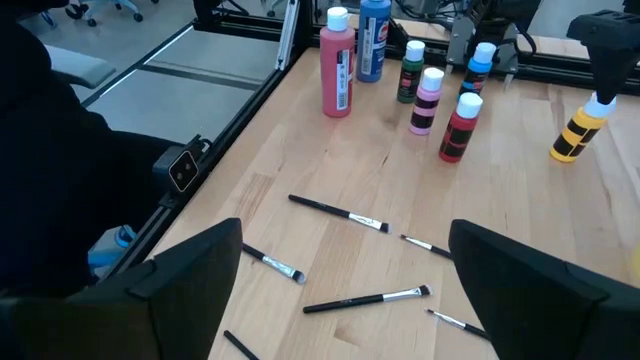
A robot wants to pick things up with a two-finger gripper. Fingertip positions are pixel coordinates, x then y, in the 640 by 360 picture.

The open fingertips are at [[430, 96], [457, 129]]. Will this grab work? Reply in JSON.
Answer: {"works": false, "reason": "slips"}

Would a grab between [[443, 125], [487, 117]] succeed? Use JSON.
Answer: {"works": true}

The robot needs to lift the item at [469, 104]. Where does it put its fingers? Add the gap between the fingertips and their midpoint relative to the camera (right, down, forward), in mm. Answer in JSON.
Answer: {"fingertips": [[443, 113], [485, 125]], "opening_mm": 53, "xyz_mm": [190, -76, 423]}

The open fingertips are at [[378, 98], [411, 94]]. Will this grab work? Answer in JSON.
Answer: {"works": false, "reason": "misses"}

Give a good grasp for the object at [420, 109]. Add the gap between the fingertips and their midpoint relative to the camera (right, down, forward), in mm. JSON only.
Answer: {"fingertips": [[410, 90], [447, 96]], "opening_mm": 52, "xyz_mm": [158, -121, 463]}

